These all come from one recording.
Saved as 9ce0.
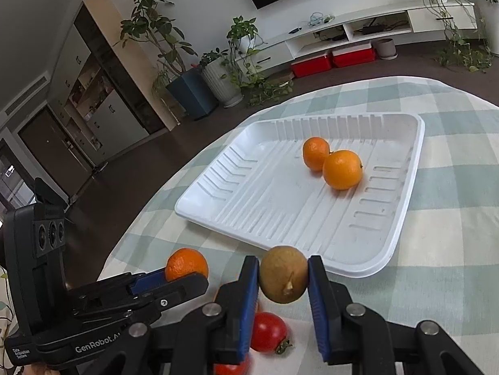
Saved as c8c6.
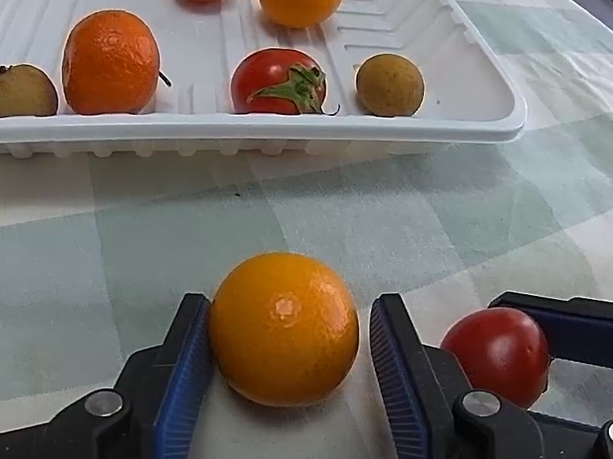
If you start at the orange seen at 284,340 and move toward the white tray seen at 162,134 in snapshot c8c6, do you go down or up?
Up.
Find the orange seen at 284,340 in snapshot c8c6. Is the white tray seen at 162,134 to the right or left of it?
Left.
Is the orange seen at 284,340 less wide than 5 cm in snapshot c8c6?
Yes.
